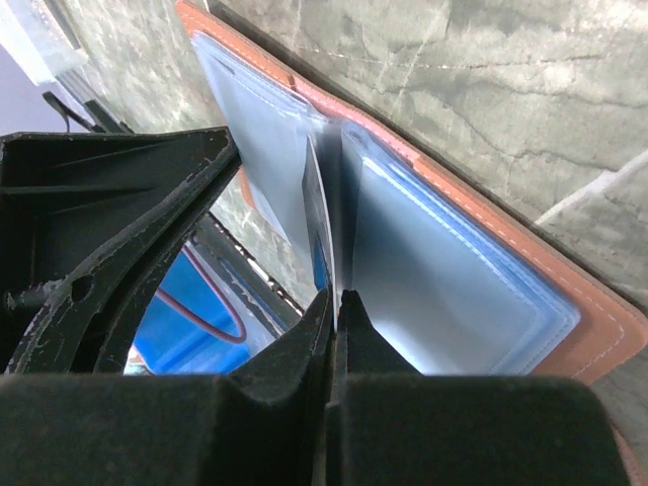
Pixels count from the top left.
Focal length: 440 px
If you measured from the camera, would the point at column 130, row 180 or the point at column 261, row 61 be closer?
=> point at column 261, row 61
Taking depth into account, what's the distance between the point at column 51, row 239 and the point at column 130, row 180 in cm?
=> 3.3
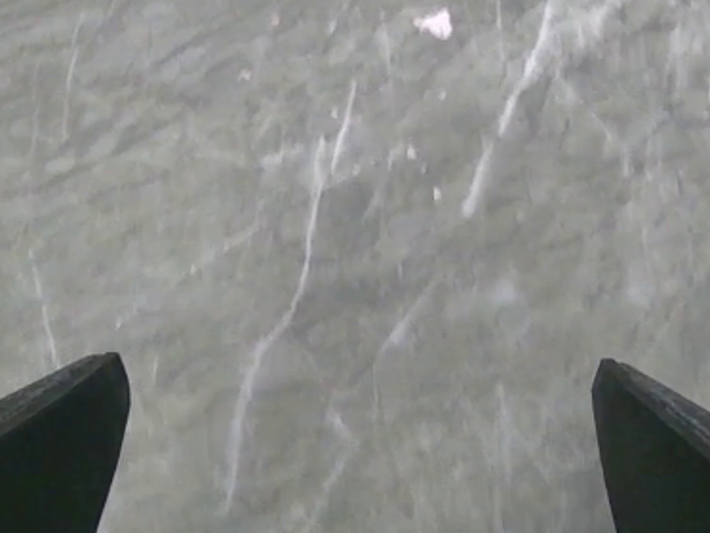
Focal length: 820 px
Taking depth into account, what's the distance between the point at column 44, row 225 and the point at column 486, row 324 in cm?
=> 13.3
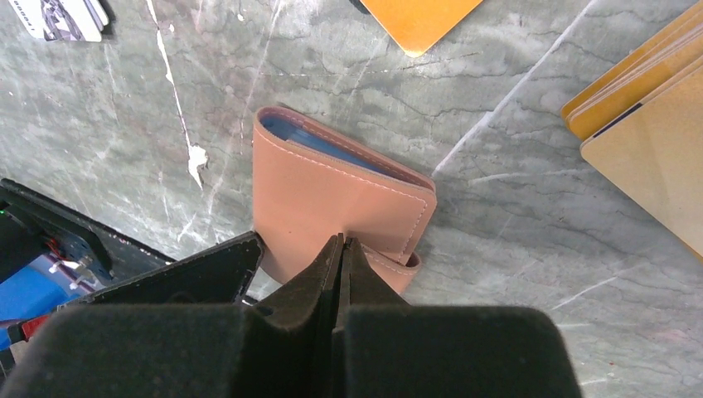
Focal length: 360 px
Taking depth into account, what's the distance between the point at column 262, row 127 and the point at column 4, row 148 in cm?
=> 30.2
